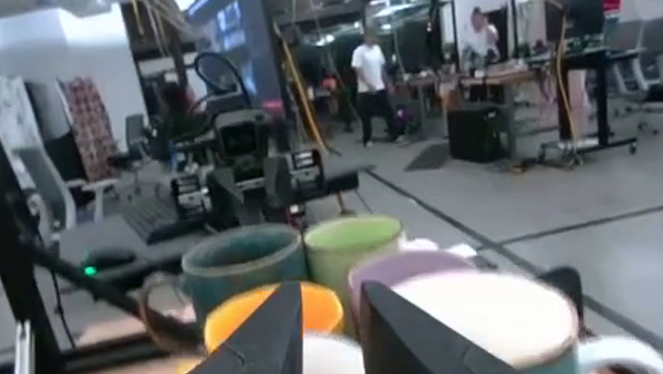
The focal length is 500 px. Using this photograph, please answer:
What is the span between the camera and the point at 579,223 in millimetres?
3091

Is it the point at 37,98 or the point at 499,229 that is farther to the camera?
the point at 37,98

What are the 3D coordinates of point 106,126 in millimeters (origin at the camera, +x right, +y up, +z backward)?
(-2268, 609, -4891)

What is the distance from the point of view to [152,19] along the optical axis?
195.84 inches

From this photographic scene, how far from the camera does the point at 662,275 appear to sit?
2386mm

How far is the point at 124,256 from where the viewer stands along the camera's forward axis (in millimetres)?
1075

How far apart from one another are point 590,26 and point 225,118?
4.159m

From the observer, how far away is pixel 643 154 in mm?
4217

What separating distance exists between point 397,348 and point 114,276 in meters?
1.026

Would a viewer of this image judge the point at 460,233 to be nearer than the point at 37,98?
Yes

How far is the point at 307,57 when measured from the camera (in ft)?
18.000

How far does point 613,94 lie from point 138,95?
4.285 meters

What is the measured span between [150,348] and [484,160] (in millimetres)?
4239

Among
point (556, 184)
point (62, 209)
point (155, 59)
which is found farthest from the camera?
point (155, 59)

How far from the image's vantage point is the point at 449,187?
4.190m

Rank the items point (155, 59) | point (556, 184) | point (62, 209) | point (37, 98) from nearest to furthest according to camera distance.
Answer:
point (62, 209)
point (556, 184)
point (37, 98)
point (155, 59)

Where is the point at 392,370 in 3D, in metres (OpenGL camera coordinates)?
(0.010, -0.031, -0.085)

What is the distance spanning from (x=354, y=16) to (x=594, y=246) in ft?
11.972

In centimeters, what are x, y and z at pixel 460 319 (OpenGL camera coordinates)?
(6.0, -6.2, -23.7)

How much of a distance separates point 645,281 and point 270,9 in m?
2.165

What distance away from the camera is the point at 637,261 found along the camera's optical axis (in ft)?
8.361

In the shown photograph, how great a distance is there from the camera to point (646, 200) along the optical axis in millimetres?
3272
